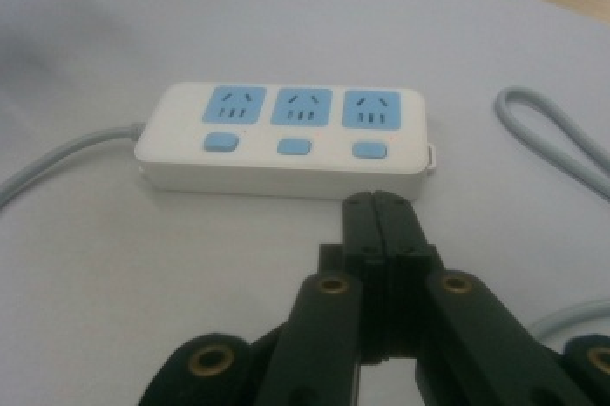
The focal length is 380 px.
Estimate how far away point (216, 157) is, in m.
0.208
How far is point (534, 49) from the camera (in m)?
0.307
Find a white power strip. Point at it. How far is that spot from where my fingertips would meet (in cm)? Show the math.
Where the fingertips would meet: at (368, 226), depth: about 11.2 cm
White power strip: at (325, 142), depth: about 21.4 cm
Forward = object depth - fingertip depth = 21.4 - 11.2 = 10.2 cm
Right of the fingertips: about -1.6 cm
Down from the fingertips: about -4.0 cm
Total distance = sqrt(forward^2 + right^2 + down^2) = sqrt(10.2^2 + (-1.6)^2 + (-4.0)^2) = 11.1 cm
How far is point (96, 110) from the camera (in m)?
0.276
